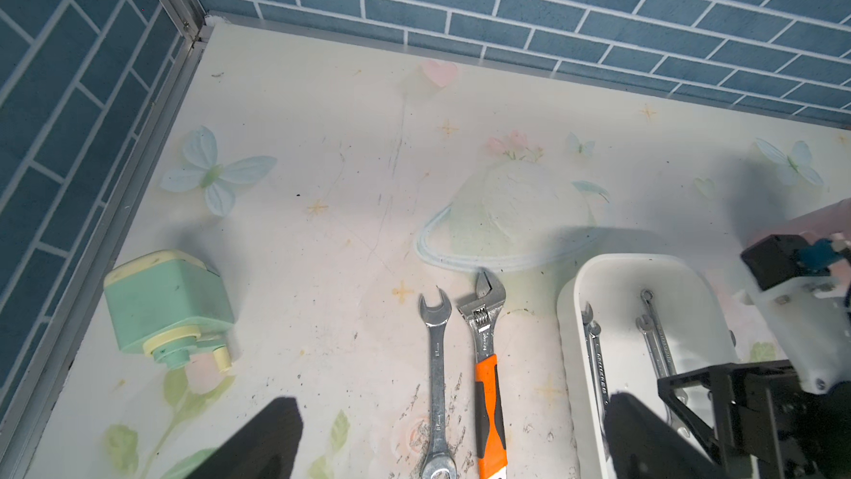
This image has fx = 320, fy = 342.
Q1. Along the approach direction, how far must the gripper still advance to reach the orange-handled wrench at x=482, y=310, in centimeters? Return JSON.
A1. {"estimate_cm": 20.9}

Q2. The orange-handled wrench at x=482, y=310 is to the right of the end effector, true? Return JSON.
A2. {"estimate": true}

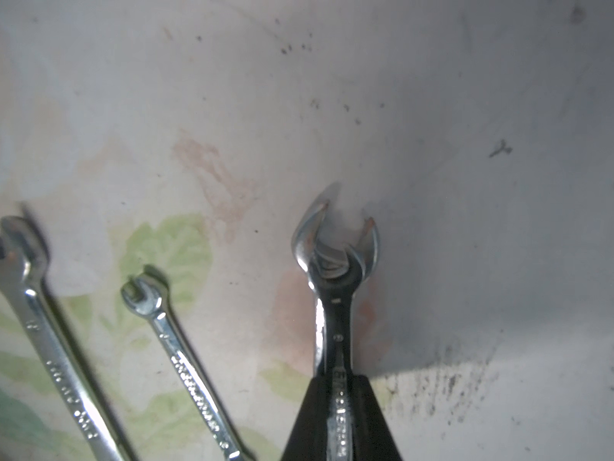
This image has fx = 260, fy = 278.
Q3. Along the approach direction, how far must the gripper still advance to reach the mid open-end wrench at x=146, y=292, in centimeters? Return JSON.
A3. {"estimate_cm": 1.0}

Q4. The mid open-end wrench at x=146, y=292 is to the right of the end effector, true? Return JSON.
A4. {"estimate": false}

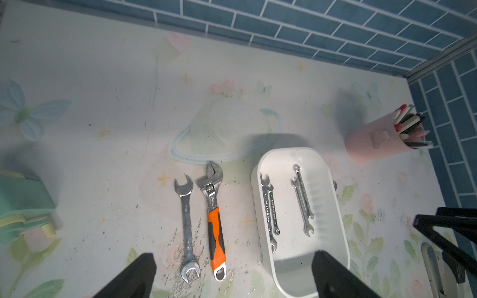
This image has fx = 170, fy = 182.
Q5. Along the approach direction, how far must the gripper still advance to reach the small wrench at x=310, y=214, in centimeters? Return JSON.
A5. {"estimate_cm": 22.5}

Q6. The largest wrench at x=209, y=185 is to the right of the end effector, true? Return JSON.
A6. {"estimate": false}

